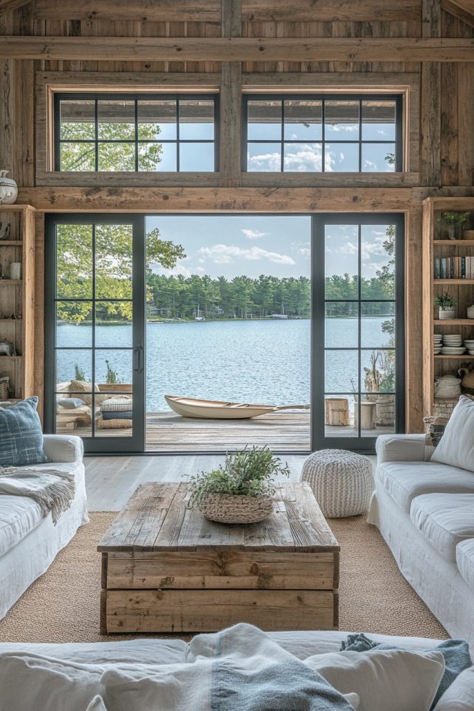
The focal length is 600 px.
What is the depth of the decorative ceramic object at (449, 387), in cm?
572.7
